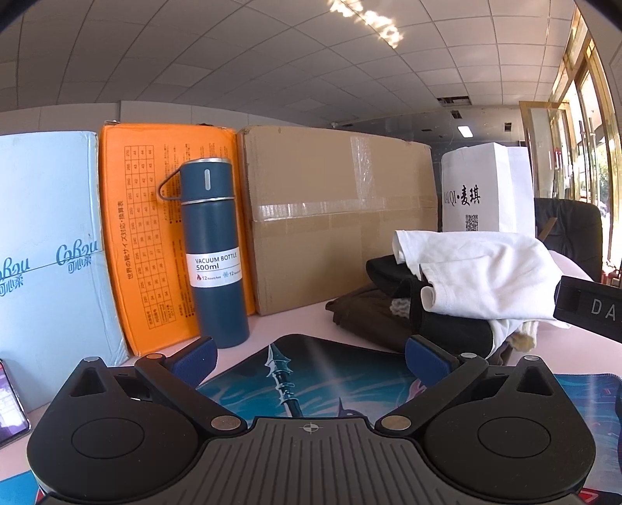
Roughly how much farther back than the blue printed mat at 323,373 is the flat orange box at 148,241? No need to be exact. Say it as you would aloud.
four centimetres
Roughly how much farther back than the spot at 514,111 is the spot at 504,135? No need to be exact. Say it as you would aloud.
ninety centimetres
Roughly how much farther back than the dark blue vacuum bottle at 216,252 is the big brown cardboard box at 334,217? No need to be exact. Say it as you would aloud.
fourteen centimetres
Roughly how much farther back than the spot at 256,361 is the spot at 388,154? No need to be exact. Say it as you would aloud.
twenty centimetres
Roughly how much farther back than the spot at 430,209 is the spot at 310,57? No need to be exact. Say it as you would aloud.
two hundred fifteen centimetres
Would you say the spot at 502,133 sits under 1000 centimetres away from the camera?
yes
